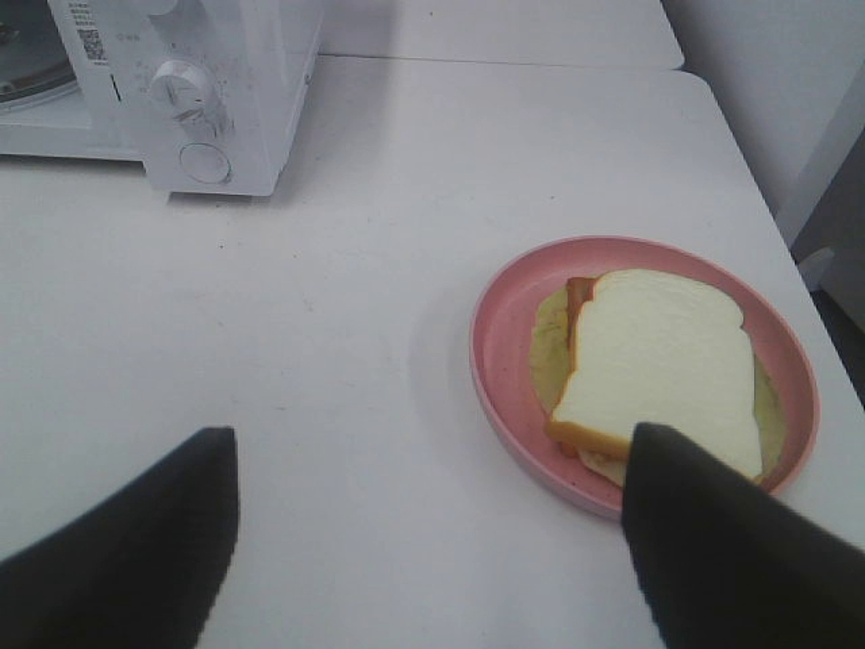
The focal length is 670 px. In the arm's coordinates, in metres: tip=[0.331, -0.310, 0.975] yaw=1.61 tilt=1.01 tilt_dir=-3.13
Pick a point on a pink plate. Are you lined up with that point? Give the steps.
Pink plate: pixel (503, 304)
Spot straight below the gripper: below the image
Error right in the image ≈ 0.066 m
Error up in the image ≈ 0.222 m
Image right, in the arm's axes = (cos(yaw), sin(yaw)) = (cos(1.61), sin(1.61)) = (-0.039, 0.999)
Image up, in the arm's axes = (-sin(yaw), cos(yaw)) = (-0.999, -0.039)
Move = error right · image right + error up · image up = 0.066 · (-0.039, 0.999) + 0.222 · (-0.999, -0.039) = (-0.224, 0.057) m
New position = tip + move = (0.331, -0.310) + (-0.224, 0.057) = (0.107, -0.253) m
Distance to move = √((-0.224)² + 0.057²) = 0.231 m
Lined up (within 0.02 m)? 0.231 ≥ 0.02, so no
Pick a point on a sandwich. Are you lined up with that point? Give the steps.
Sandwich: pixel (658, 369)
Spot straight below the gripper: below the image
Error right in the image ≈ 0.143 m
Error up in the image ≈ 0.150 m
Image right, in the arm's axes = (cos(yaw), sin(yaw)) = (cos(1.61), sin(1.61)) = (-0.039, 0.999)
Image up, in the arm's axes = (-sin(yaw), cos(yaw)) = (-0.999, -0.039)
Move = error right · image right + error up · image up = 0.143 · (-0.039, 0.999) + 0.150 · (-0.999, -0.039) = (-0.155, 0.137) m
New position = tip + move = (0.331, -0.310) + (-0.155, 0.137) = (0.176, -0.173) m
Distance to move = √((-0.155)² + 0.137²) = 0.207 m
Lined up (within 0.02 m)? 0.207 ≥ 0.02, so no
